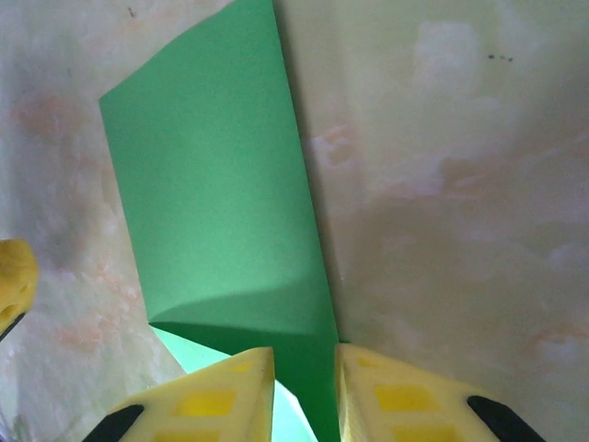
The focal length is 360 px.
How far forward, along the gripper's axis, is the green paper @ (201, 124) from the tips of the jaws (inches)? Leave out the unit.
2.0
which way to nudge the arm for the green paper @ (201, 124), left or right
left
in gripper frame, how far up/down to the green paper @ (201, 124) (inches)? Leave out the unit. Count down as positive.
-2.0
